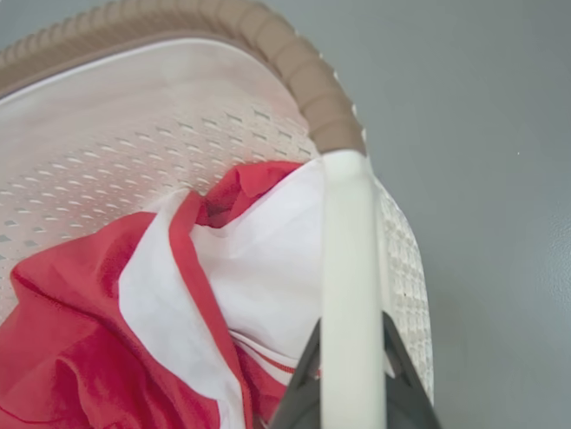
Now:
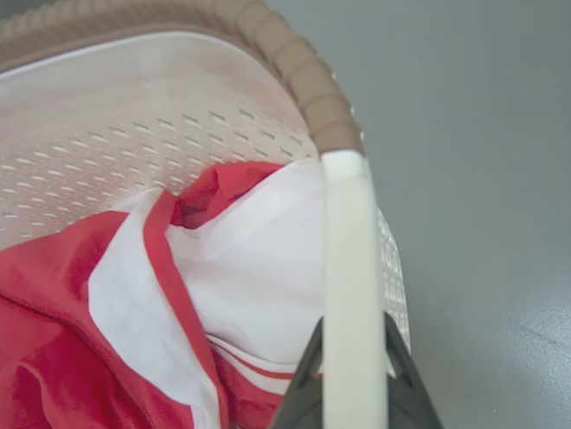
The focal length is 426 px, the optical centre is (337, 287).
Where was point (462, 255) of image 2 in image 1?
[486, 250]
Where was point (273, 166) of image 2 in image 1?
[293, 165]
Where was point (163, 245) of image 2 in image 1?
[188, 245]
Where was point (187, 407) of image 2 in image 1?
[212, 401]
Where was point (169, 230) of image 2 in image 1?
[194, 230]
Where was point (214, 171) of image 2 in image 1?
[237, 171]
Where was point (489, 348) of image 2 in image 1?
[515, 345]
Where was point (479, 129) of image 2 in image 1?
[503, 121]
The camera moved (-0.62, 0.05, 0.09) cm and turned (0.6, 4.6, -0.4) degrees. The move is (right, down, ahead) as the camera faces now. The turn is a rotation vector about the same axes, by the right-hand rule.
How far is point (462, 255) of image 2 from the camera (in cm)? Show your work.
Match in image 1: (486, 250)
Lens distortion: small
Without the rotation = (486, 250) rotated by (-0.6, -4.6, 0.4) degrees = (449, 256)
Parallax in x = 449 - 462 = -13 px
Pixels from centre = 449 - 337 = 112 px
Depth = (focal length * move right - pixels from centre * move ahead) / parallax = (426 * (-0.62) - 112 * 0.09) / (-13) = (-264.12 - 10.08) / (-13) = -274.2 / (-13) = 21.1 cm
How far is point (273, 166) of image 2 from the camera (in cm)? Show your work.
Match in image 1: (293, 165)
Lens distortion: small
Without the rotation = (293, 165) rotated by (-0.6, -4.6, 0.4) degrees = (259, 168)
Parallax in x = 259 - 273 = -14 px
Pixels from centre = 259 - 337 = -78 px
Depth = (focal length * move right - pixels from centre * move ahead) / parallax = (426 * (-0.62) - (-78) * 0.09) / (-14) = (-264.12 - (-7.02)) / (-14) = -257.1 / (-14) = 18.4 cm
